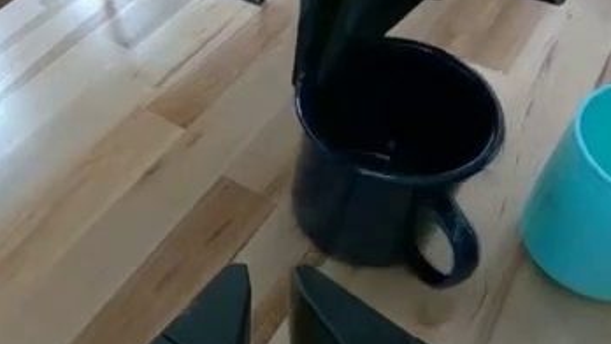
Question: Need to know the nearer one: the point at [474, 299] or the point at [320, 0]. Tell me briefly.
Answer: The point at [320, 0] is closer to the camera.

Question: At what distance from the camera does the point at [157, 39] appear? Round it. Tell me briefly.
Answer: Somewhere near 46 centimetres.

Question: What is the direct line distance between the point at [474, 299] and the point at [28, 339]? Round it. Tell me briefly.
Answer: About 25 centimetres, straight-line.

Question: What's the distance from my viewpoint to the point at [480, 297]? Round it. Tell me briefly.
Answer: About 34 centimetres.

Question: What's the camera-distance offset of the point at [274, 234] beyond the point at [28, 339]? Round it. Tell me briefly.
Answer: Around 6 centimetres deeper.

Question: how far apart the point at [480, 297] and the point at [208, 257]
Round it. Tell me briefly.
Answer: I get 16 centimetres.

Question: Work out how far the point at [157, 39] is from the point at [320, 0]. Round it. Tell me briefly.
Answer: About 23 centimetres.

Question: how far away is the point at [208, 257] from the camera in this shot
Round it. Tell me briefly.
Answer: About 34 centimetres.

